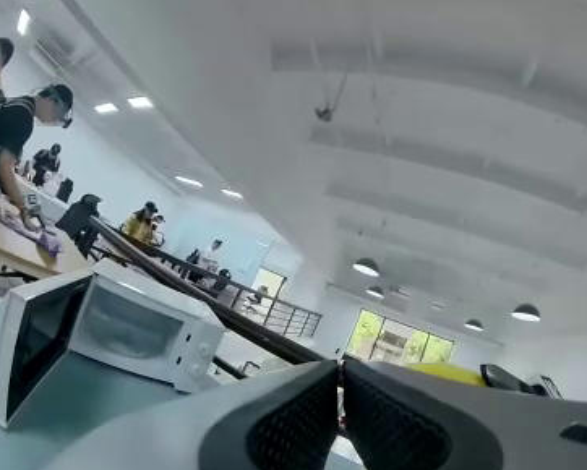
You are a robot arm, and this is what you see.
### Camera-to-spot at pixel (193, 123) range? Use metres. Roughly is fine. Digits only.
2.4

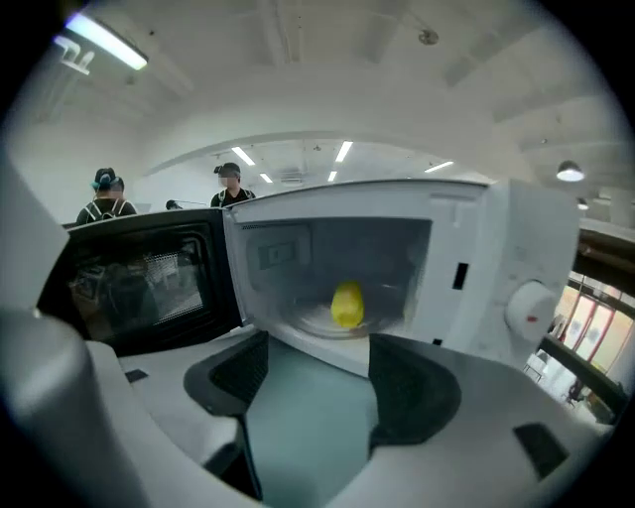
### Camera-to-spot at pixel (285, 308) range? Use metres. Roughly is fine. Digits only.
0.3

